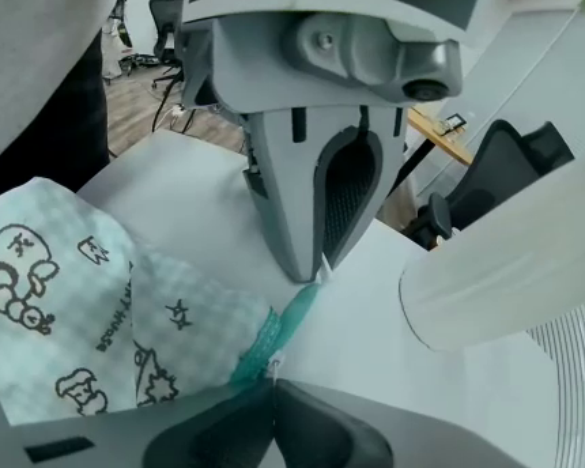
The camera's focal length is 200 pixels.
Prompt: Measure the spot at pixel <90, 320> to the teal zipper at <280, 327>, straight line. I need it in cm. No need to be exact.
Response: 9

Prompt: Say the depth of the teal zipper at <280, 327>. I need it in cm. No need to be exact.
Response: 10

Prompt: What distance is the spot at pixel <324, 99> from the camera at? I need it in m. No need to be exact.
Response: 0.07

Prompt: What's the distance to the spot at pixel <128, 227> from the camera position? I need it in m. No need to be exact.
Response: 0.12

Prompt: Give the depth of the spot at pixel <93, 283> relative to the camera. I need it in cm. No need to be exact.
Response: 6

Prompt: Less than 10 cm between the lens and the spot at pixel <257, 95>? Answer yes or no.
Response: Yes.

